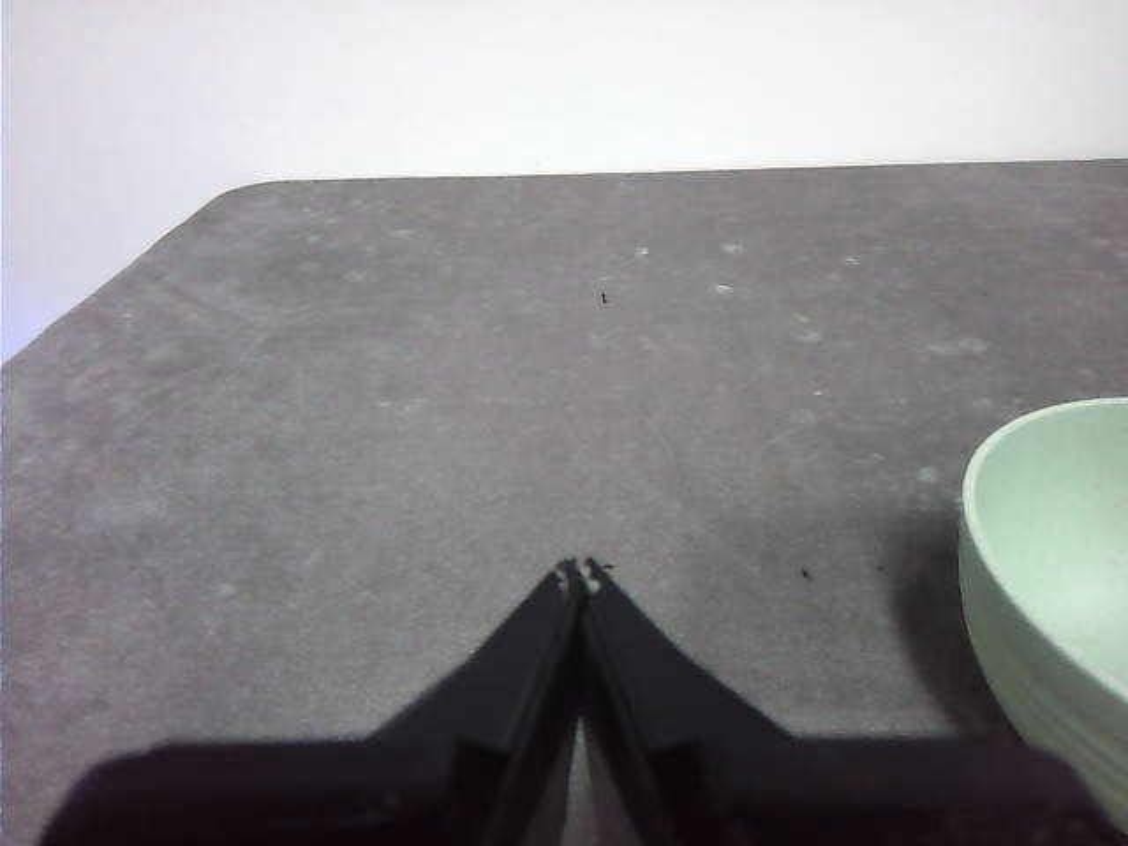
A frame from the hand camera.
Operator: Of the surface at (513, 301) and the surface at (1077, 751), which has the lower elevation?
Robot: The surface at (513, 301)
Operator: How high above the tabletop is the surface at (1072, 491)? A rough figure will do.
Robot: About 46 millimetres
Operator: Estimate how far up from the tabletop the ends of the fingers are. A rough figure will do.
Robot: About 116 millimetres
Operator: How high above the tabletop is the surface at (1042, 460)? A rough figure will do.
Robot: About 59 millimetres
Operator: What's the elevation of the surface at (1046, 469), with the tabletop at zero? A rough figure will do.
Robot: About 55 millimetres
